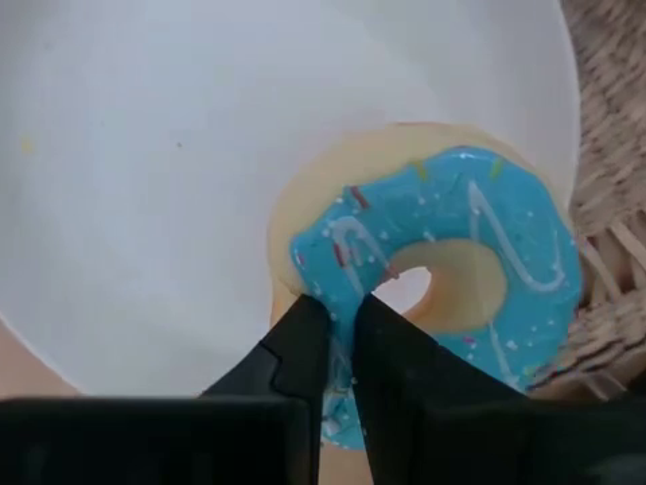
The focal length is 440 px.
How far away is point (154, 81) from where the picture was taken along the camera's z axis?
137mm

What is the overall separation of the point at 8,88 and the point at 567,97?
169 millimetres

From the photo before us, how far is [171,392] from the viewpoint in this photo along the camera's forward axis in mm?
153

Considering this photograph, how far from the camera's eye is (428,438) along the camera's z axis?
0.194 ft

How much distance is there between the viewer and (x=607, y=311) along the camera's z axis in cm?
19.0

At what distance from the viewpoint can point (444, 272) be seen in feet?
0.331

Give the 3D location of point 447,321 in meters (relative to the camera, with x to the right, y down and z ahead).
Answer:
(0.030, 0.019, 0.106)

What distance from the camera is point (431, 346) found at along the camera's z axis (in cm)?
7.4

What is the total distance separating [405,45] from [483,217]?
0.072 m

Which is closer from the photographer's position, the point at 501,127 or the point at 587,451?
the point at 587,451

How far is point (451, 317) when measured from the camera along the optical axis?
105 mm

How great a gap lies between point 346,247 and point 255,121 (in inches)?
2.85

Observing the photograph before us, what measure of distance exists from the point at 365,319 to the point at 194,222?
0.290 feet

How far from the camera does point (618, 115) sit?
160mm

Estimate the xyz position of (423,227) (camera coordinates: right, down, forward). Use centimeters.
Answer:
(2.1, -0.3, 9.2)

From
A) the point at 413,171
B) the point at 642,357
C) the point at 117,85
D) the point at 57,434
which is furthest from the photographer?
the point at 642,357

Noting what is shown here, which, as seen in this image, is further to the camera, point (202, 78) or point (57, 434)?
point (202, 78)
